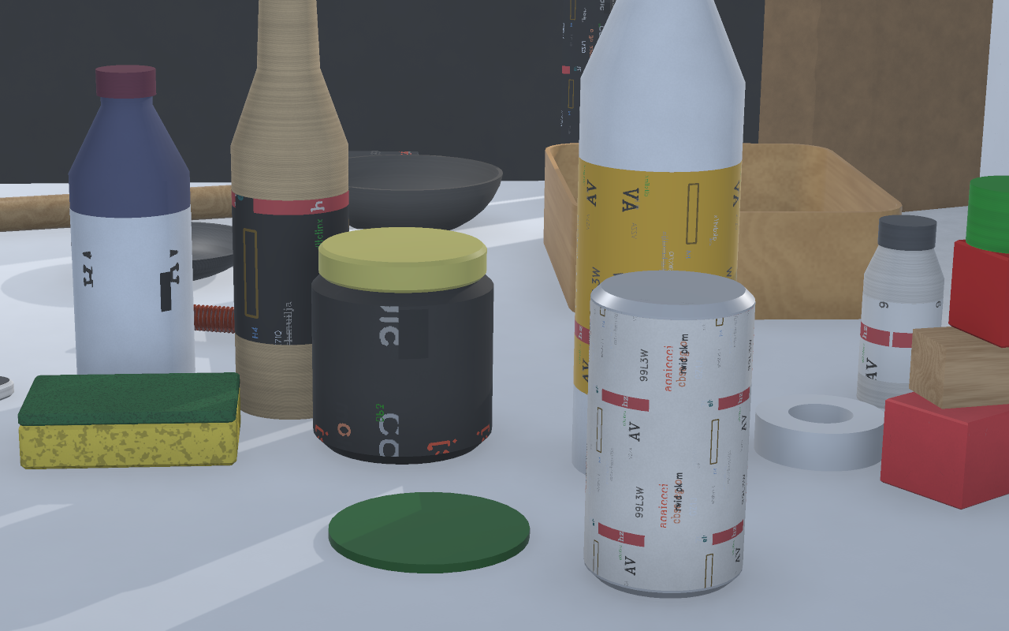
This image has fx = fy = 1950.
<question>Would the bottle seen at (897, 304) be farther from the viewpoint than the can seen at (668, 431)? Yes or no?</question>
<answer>yes</answer>
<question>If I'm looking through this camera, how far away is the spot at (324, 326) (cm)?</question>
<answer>93.4 cm</answer>
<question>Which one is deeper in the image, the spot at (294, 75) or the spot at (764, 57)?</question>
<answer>the spot at (764, 57)</answer>
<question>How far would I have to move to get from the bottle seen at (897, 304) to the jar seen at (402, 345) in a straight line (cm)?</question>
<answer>27.5 cm</answer>
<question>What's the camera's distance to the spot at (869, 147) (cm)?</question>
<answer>568.2 cm</answer>
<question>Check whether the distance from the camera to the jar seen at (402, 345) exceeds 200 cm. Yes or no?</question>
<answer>no</answer>
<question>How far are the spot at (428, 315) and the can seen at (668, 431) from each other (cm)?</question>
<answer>18.9 cm</answer>
